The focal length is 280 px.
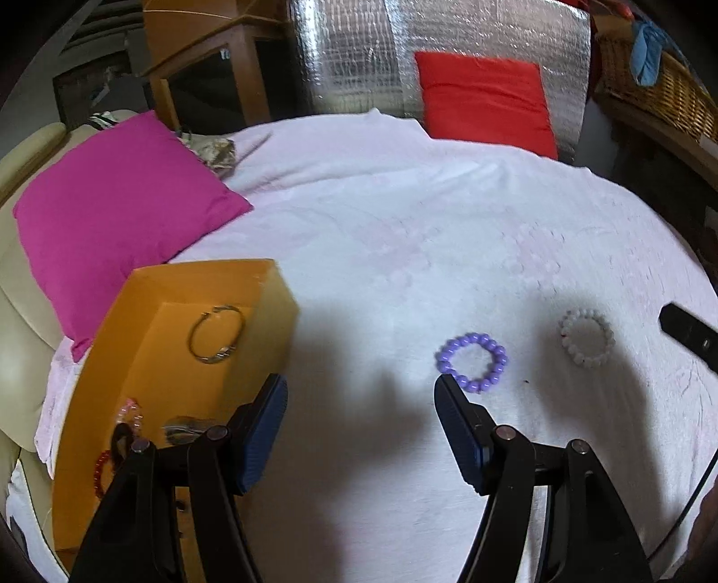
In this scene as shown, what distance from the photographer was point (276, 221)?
1.184 ft

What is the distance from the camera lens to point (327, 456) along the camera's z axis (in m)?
0.163

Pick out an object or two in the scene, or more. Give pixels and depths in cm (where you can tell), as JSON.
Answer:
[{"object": "silver panel", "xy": [359, 58]}, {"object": "orange box", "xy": [274, 310], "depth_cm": 19.3}, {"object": "magenta cushion", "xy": [121, 211]}, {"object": "metal bangle", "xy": [216, 333]}, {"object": "purple bead bracelet", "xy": [472, 361]}, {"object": "silvery chain", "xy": [186, 426]}]

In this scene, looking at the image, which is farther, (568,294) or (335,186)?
(335,186)

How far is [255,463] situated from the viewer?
71mm

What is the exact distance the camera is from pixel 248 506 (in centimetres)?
14.2

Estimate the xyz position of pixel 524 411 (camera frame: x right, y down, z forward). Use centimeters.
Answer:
(11.9, 7.4, 16.1)

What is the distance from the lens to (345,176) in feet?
1.447

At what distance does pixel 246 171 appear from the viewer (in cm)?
46.8

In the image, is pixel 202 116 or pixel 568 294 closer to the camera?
pixel 568 294

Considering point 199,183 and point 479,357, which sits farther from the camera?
point 199,183

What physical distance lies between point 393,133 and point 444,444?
20.79 inches

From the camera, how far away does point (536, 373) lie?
0.177m

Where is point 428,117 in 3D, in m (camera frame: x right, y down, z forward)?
(0.191, -0.517, 0.599)

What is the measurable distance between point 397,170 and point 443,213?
168 mm

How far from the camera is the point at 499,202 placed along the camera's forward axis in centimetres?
33.2

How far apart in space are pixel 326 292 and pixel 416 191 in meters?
0.226
